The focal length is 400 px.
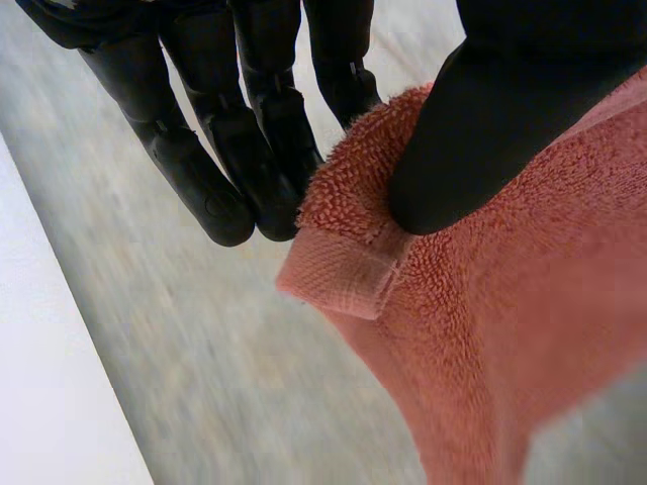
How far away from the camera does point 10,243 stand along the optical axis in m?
0.479

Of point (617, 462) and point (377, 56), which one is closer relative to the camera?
point (617, 462)

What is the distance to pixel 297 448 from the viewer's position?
45.2cm

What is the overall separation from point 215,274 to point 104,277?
145 mm

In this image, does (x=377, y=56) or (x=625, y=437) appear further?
(x=377, y=56)

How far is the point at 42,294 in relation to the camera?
0.466 m

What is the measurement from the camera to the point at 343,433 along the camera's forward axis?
455mm

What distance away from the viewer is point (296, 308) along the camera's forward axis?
1.626ft

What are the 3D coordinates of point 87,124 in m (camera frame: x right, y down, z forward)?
(-0.340, -0.174, 0.565)

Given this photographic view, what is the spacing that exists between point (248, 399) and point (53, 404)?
19.9 cm

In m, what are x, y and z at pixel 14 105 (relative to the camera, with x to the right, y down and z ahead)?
(-0.450, -0.204, 0.571)

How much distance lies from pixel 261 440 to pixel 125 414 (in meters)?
0.163

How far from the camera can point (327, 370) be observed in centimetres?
47.5

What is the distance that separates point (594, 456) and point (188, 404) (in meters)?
0.469

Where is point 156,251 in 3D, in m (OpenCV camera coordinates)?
(-0.220, 0.007, 0.518)

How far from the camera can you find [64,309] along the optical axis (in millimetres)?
478

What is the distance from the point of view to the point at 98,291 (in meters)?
0.505

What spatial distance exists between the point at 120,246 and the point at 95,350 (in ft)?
0.438

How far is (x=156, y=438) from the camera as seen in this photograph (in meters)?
0.457

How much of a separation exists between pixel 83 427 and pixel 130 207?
272 mm

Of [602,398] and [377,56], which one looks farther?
[377,56]
